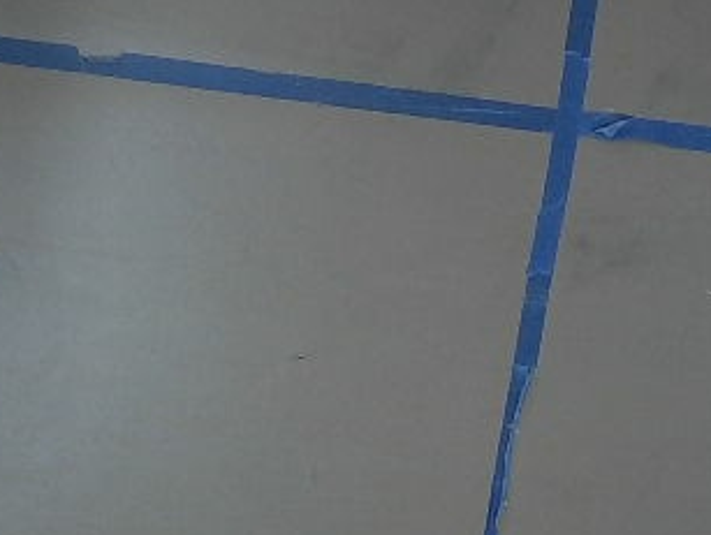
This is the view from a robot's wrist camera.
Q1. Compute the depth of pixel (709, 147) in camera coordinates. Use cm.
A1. 41.4 centimetres or so.

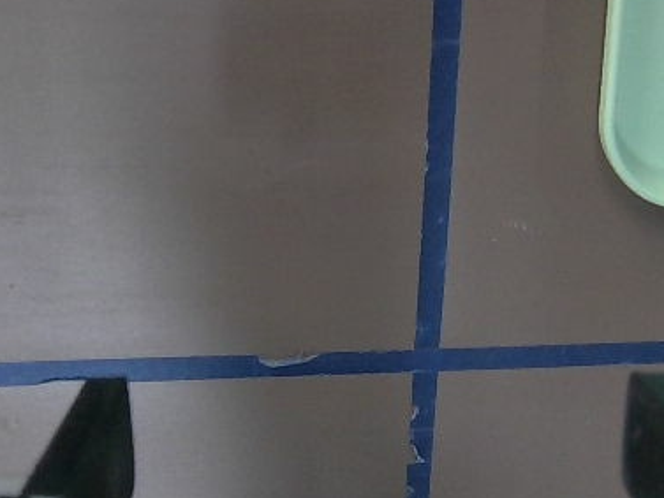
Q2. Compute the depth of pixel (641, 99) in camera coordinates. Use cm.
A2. 28.9 centimetres or so.

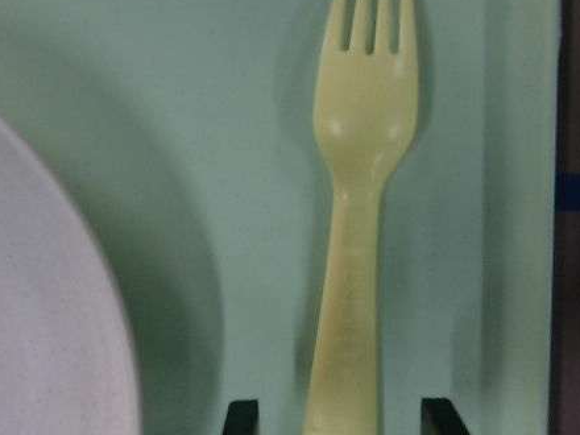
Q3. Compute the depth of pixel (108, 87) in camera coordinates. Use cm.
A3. 16.9 centimetres or so.

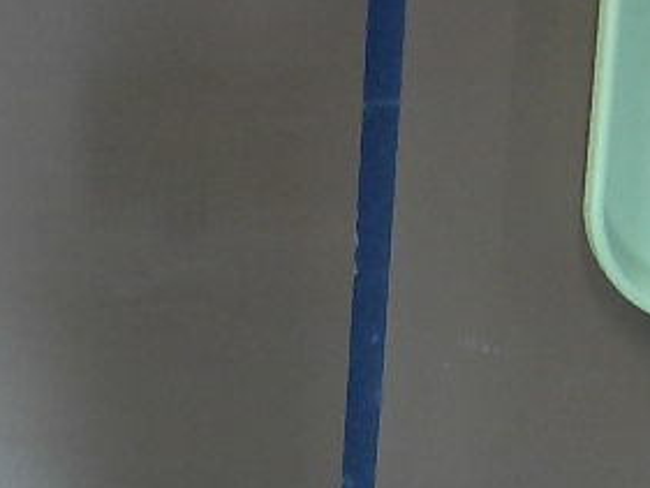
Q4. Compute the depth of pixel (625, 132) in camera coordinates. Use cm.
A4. 29.5 centimetres or so.

